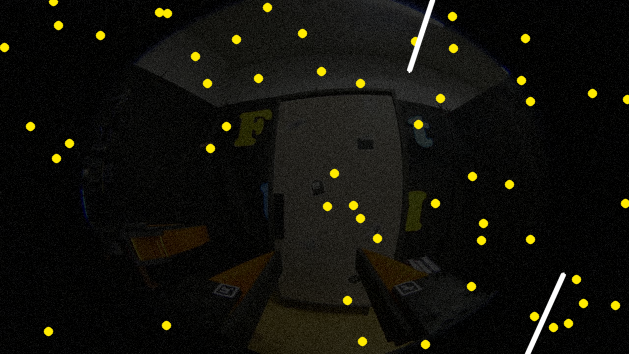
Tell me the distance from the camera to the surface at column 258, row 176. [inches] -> Around 40.3 in
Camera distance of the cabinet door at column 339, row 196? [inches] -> Around 15.3 in
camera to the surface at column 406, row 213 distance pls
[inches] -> Around 13.7 in
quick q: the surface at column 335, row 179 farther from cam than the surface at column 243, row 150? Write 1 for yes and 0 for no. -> 0
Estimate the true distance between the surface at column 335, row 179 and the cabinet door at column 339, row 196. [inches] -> Around 2.0 in
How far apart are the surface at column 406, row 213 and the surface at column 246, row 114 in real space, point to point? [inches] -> Around 50.7 in
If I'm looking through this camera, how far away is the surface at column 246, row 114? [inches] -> Around 42.8 in
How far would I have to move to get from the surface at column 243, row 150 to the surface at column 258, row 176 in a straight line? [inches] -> Around 10.5 in
